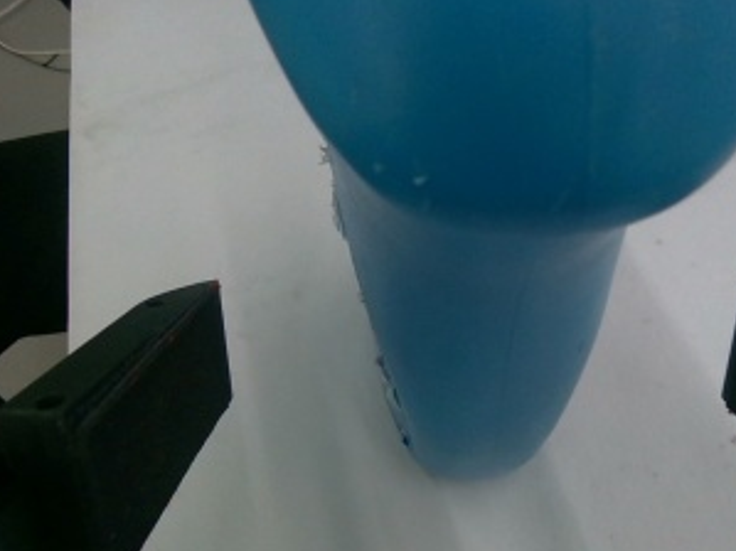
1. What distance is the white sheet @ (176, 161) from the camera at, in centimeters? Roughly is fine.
24
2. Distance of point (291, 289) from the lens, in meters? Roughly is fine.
0.20
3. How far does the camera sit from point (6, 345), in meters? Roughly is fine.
0.45
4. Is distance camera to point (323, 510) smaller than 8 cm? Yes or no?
No
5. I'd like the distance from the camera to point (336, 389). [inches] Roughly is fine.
7
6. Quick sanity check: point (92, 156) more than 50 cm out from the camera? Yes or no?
No
